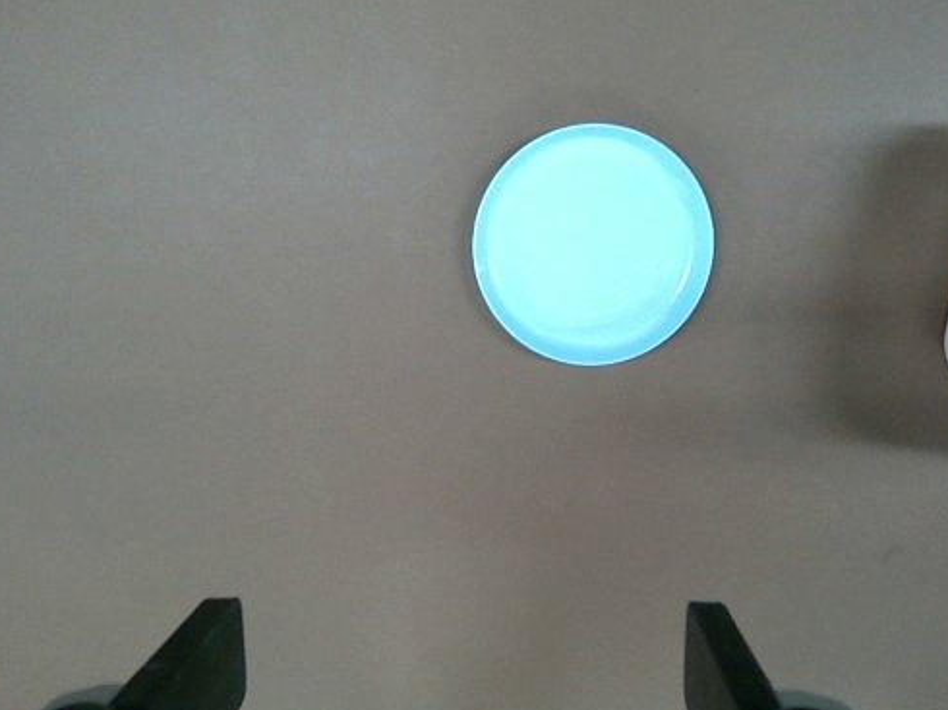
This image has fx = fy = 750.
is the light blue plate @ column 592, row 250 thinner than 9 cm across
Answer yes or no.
No
